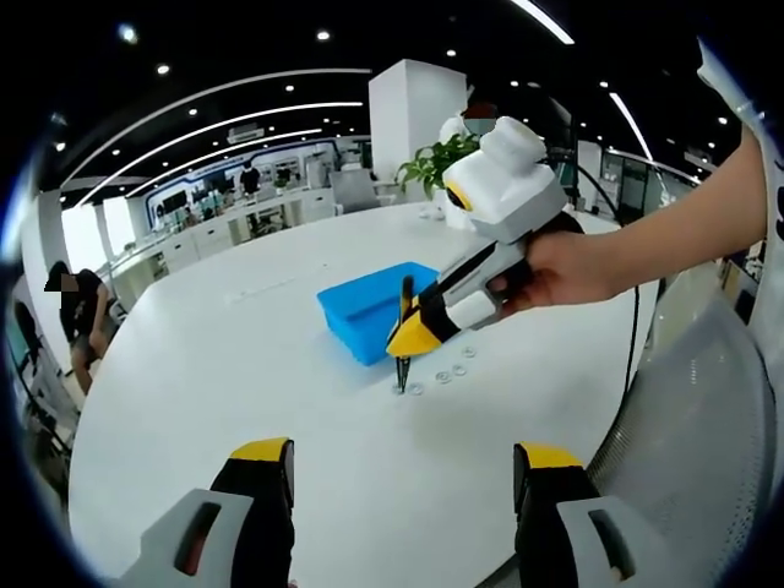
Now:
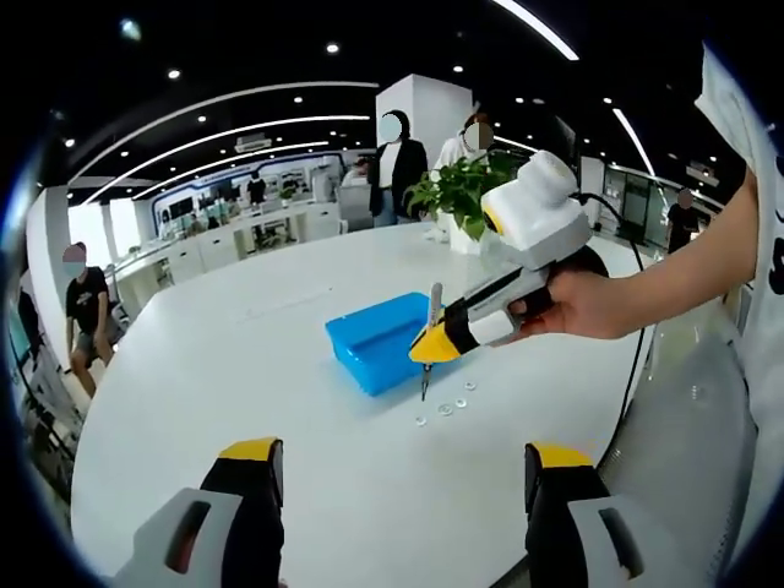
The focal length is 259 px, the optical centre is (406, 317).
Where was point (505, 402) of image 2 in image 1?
[506, 369]
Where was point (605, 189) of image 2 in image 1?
[603, 173]
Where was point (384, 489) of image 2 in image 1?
[379, 462]
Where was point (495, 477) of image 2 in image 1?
[499, 447]
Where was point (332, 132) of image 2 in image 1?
[325, 120]
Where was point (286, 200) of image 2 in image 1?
[280, 188]
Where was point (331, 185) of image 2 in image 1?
[325, 171]
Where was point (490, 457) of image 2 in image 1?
[493, 426]
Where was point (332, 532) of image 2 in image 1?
[324, 511]
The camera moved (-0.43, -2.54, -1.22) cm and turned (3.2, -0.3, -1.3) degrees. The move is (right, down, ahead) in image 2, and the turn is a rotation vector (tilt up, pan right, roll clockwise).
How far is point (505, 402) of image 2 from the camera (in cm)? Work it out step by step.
Match in image 1: (506, 369)
Lens distortion: too large to triangulate
Depth by eye: about 28.9 cm
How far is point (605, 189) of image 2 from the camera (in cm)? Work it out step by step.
Match in image 1: (603, 173)
Lens distortion: too large to triangulate
Depth by eye: about 401.6 cm
